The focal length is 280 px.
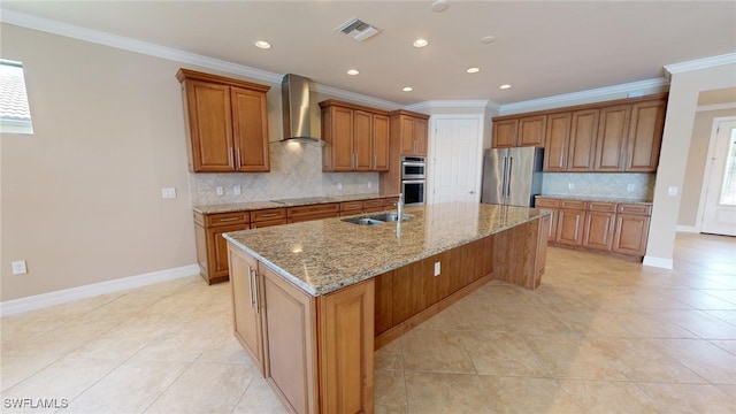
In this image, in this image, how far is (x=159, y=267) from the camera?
3.28 metres

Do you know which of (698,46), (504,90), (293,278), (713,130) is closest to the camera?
(293,278)

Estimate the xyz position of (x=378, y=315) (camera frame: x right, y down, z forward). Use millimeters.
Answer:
(81, 806, 2057)

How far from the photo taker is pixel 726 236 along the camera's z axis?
550 centimetres

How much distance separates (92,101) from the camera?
2805mm

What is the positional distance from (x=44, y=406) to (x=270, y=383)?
1.27 metres

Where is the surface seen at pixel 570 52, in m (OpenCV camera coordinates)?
(2.26, -1.73, 3.09)

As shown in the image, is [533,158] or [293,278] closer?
[293,278]

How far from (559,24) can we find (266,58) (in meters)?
3.06

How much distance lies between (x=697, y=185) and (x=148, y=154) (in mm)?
9569

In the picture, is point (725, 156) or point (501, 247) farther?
point (725, 156)

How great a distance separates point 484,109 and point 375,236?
4513 millimetres

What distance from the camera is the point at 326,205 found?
12.9 feet

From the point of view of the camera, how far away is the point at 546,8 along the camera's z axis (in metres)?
2.27

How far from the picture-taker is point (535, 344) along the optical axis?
213 cm

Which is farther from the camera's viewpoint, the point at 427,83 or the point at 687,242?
the point at 687,242

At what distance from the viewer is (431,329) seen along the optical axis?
7.62ft

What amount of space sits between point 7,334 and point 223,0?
10.5ft

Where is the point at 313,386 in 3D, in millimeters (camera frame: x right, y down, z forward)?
(-239, 786, 1211)

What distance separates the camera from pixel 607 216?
4.19 meters

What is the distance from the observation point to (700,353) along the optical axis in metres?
2.02

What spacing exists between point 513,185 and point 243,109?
4.57m

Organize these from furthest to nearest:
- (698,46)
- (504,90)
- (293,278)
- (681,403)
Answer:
(504,90)
(698,46)
(681,403)
(293,278)
